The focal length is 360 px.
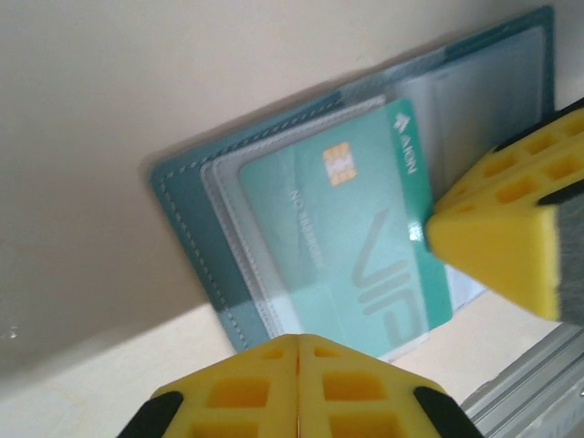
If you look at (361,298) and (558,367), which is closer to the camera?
(361,298)

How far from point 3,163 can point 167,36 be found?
0.150ft

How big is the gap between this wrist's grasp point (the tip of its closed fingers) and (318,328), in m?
0.036

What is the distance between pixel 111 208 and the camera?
8.9 cm

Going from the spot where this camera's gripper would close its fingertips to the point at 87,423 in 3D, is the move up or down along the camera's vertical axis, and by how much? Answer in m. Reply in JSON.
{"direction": "down", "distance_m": 0.025}

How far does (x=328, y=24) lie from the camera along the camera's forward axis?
101mm

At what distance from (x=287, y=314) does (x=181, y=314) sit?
1.38 inches

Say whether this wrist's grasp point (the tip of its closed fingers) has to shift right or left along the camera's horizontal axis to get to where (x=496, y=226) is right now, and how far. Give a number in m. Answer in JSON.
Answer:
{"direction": "right", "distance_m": 0.054}

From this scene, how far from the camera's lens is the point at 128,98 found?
3.29 inches

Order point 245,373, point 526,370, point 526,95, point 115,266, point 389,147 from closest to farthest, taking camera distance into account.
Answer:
point 245,373
point 115,266
point 389,147
point 526,95
point 526,370

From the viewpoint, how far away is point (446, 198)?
0.125 m

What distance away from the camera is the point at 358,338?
5.47 inches

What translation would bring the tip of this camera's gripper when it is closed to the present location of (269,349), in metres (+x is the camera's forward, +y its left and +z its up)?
(-0.012, 0.007, 0.005)

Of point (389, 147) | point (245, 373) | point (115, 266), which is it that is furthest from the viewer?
point (389, 147)

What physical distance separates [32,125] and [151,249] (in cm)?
3.9

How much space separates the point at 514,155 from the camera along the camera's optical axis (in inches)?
4.62

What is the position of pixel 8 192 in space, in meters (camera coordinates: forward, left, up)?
(0.078, 0.063, 0.006)

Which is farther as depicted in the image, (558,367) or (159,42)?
(558,367)

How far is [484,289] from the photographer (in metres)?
0.177

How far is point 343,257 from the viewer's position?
0.402 ft

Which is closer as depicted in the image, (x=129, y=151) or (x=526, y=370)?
(x=129, y=151)

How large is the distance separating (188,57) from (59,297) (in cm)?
6.8

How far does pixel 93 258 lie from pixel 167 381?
0.047 meters

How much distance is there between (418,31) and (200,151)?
0.082m

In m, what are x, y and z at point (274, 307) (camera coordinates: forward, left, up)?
(0.118, 0.006, -0.029)

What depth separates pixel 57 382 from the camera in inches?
3.77

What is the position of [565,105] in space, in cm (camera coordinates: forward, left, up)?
(16.6, -12.7, 5.3)
